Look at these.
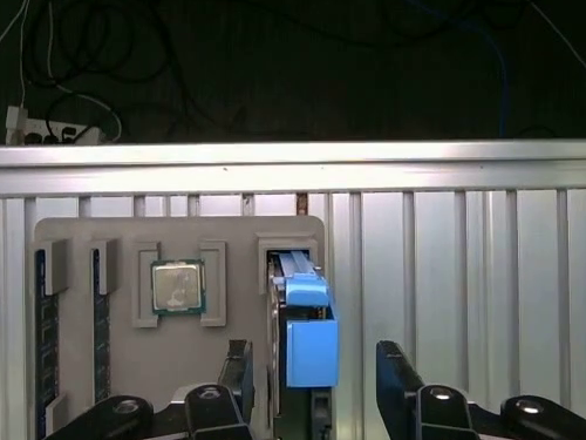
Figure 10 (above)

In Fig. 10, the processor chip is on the left.
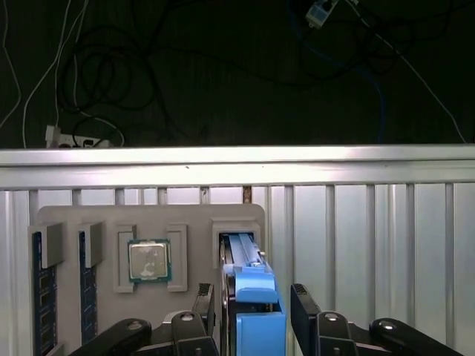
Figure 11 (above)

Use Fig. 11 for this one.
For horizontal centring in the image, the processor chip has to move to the right.
